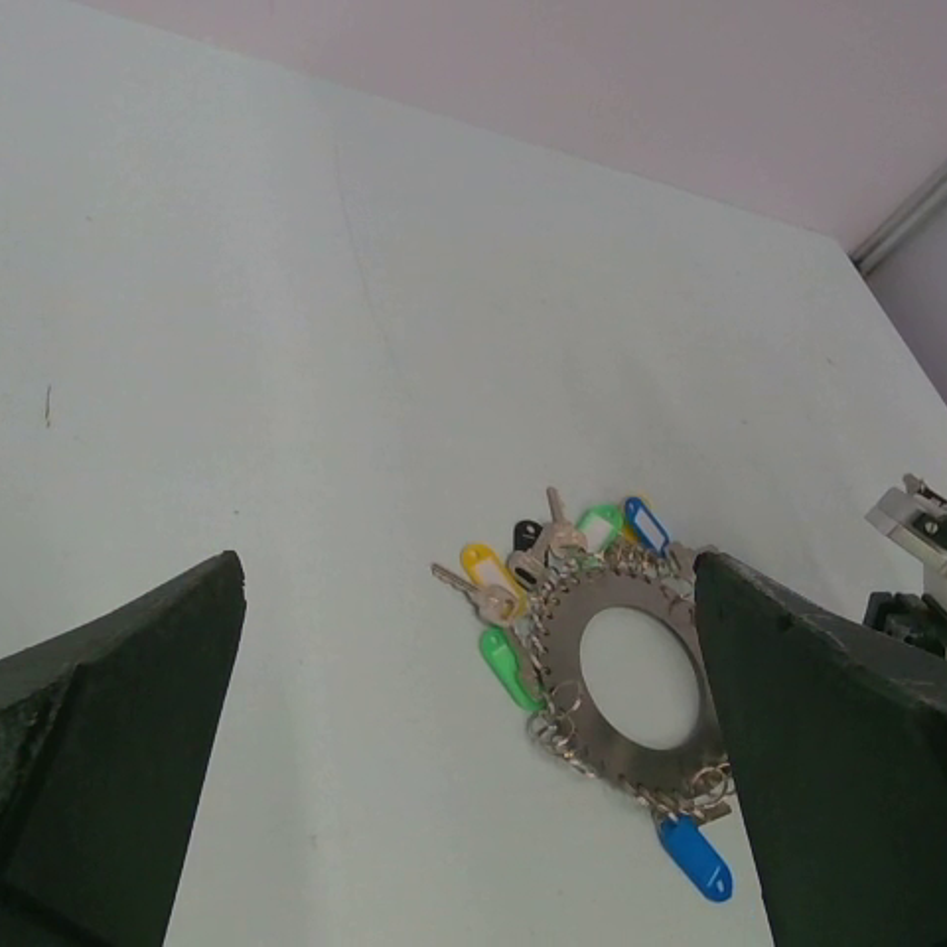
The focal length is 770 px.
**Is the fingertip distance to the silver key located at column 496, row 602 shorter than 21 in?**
Yes

